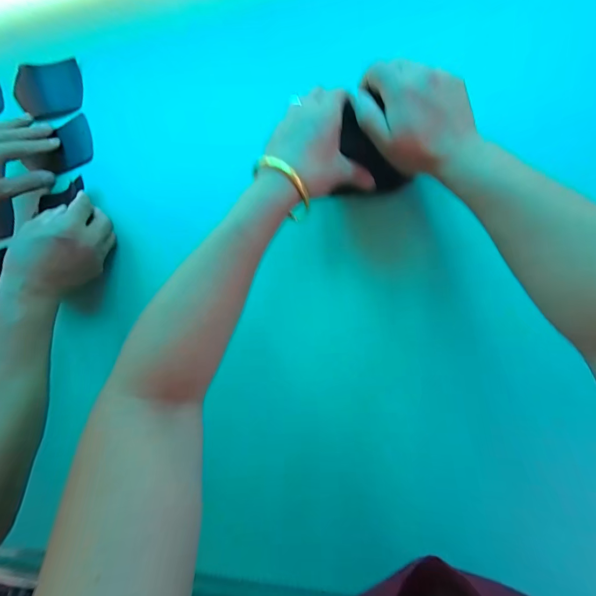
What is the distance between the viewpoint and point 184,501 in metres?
0.196

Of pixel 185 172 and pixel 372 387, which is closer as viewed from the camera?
pixel 372 387

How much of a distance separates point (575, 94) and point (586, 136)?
0.235ft

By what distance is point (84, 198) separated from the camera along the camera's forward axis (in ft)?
1.390

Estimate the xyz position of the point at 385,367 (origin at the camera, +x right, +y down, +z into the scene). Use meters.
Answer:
(0.107, 0.085, 0.373)

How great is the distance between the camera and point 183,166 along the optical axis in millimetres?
595

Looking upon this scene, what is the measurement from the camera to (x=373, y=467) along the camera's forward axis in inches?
13.91

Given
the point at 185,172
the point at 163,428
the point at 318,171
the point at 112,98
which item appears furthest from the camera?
the point at 185,172

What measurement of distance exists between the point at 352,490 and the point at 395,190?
352 mm

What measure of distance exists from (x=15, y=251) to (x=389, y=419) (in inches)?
18.79

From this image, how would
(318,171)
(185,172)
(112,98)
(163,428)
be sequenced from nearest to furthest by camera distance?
(163,428)
(318,171)
(112,98)
(185,172)

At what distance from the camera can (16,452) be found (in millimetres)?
318

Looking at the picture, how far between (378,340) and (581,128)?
0.535m

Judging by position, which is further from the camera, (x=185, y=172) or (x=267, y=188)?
(x=185, y=172)

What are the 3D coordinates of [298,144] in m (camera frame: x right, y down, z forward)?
(0.001, -0.134, 0.269)

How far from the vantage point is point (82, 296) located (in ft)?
1.402

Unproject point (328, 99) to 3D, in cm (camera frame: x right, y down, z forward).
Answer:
(2.9, -18.7, 28.9)

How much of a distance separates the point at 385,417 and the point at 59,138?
0.626 m

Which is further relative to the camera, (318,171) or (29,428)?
(29,428)

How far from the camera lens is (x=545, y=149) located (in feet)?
1.892

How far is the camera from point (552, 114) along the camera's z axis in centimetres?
54.6

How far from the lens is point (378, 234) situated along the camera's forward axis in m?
0.381

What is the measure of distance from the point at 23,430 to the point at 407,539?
423 mm
